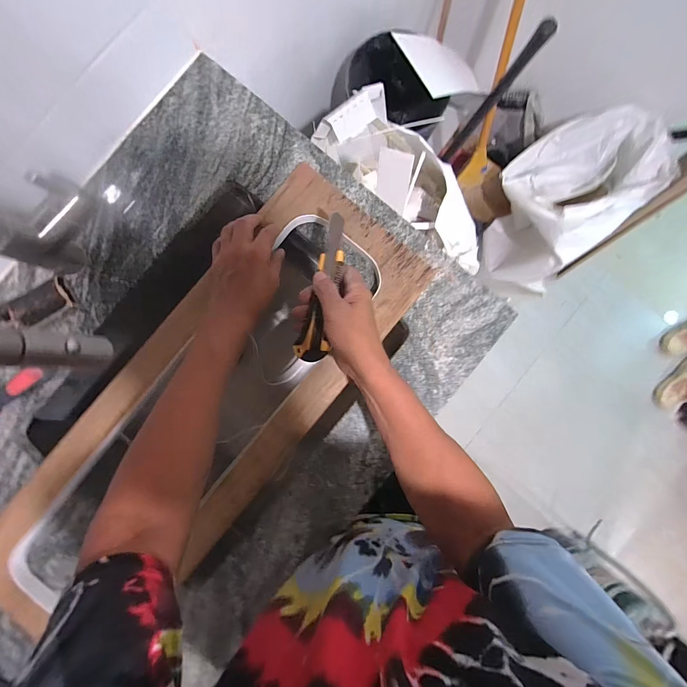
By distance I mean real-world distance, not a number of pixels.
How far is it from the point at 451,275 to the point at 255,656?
0.460 m

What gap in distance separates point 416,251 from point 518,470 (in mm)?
1235

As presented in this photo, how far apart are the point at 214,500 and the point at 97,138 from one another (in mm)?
506

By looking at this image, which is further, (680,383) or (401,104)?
(680,383)

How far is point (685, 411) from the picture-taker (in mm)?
1323

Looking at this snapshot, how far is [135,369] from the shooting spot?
43.9 centimetres

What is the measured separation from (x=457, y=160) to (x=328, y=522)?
47.95 inches

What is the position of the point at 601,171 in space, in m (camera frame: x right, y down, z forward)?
(0.728, -0.484, 0.960)

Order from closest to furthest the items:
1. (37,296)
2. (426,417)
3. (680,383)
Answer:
(426,417)
(37,296)
(680,383)

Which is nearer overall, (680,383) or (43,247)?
(43,247)

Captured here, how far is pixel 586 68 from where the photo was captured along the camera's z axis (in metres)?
0.977

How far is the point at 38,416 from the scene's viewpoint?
55.0 cm

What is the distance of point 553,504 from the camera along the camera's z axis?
1313mm

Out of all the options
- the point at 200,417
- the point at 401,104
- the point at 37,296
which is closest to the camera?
the point at 200,417

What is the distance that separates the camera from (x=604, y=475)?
131.4cm

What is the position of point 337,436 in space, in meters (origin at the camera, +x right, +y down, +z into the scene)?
(-0.009, 0.130, 0.466)

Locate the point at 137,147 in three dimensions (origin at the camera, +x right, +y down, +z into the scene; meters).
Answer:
(-0.289, -0.274, 0.471)

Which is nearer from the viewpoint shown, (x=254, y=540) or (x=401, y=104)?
(x=254, y=540)

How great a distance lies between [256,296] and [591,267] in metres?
1.368

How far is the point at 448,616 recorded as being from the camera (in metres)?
0.270

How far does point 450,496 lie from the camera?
336mm

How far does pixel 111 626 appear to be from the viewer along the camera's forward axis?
0.203m

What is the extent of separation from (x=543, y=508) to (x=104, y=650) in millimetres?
1534
